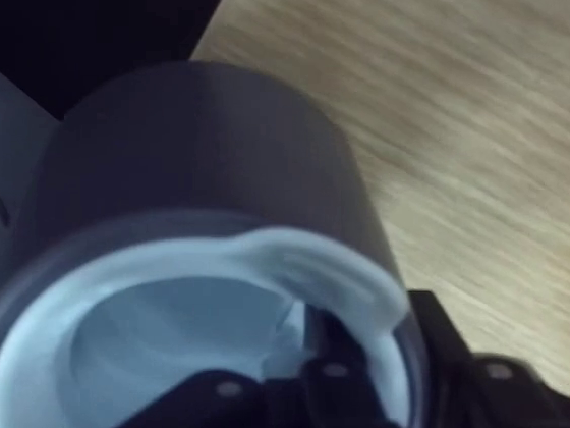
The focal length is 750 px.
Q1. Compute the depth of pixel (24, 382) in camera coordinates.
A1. 5.6 in.

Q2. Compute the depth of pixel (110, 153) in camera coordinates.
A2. 5.9 in.

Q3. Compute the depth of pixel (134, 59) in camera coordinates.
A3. 40.3 in.

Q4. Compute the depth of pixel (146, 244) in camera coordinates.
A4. 5.0 in.

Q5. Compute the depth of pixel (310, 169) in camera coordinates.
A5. 6.0 in.

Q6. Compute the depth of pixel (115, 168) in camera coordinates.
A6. 5.7 in.

